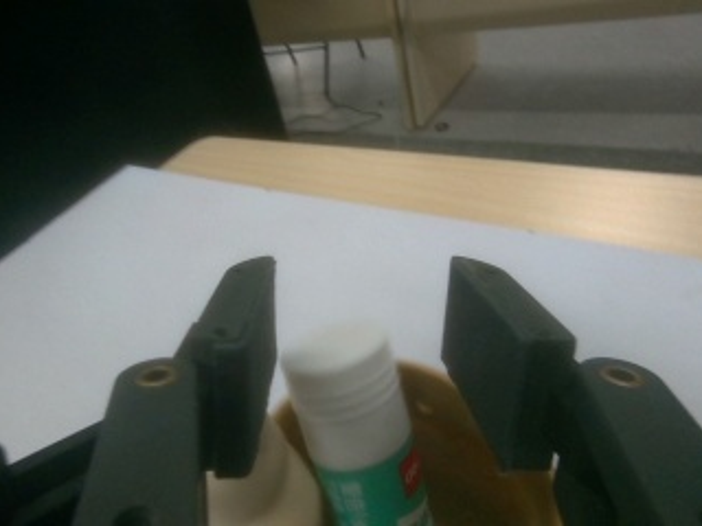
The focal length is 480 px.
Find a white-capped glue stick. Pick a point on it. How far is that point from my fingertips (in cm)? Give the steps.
Where the fingertips would meet: pixel (357, 290), depth ≈ 11.2 cm
White-capped glue stick: pixel (338, 367), depth ≈ 10.8 cm
Forward = object depth - fingertip depth = 10.8 - 11.2 = -0.4 cm
Right of the fingertips ≈ -0.4 cm
Down from the fingertips ≈ 1.7 cm
Total distance = √(forward² + right² + down²) = √((-0.4)² + (-0.4)² + 1.7²) = 1.8 cm
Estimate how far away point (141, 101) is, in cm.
91.4
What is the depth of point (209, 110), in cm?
106.4
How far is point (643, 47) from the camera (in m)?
1.776
